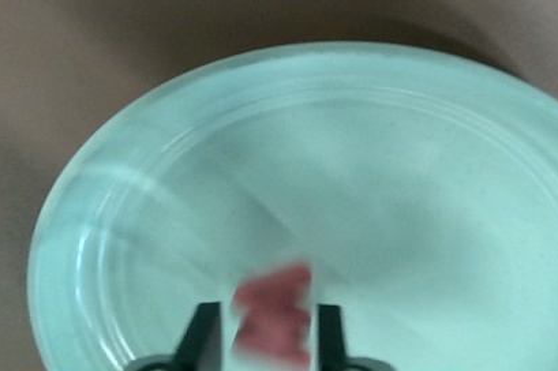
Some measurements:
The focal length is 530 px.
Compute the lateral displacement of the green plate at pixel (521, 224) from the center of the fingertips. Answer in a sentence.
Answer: The lateral move that lines the hand up with the green plate at pixel (521, 224) is 0.077 metres right.
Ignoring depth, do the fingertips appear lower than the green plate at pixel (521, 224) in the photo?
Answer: Yes.
